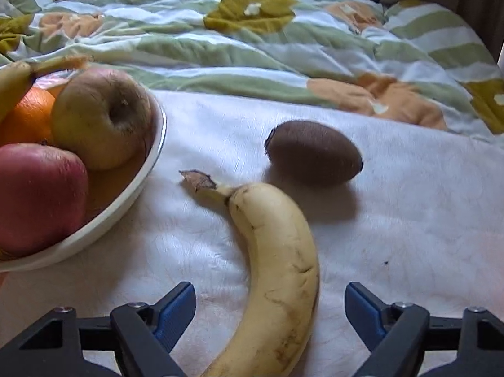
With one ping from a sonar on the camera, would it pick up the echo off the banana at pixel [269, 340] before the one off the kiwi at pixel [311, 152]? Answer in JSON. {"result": "yes"}
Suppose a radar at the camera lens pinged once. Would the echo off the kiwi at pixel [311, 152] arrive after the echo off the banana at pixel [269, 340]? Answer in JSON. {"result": "yes"}
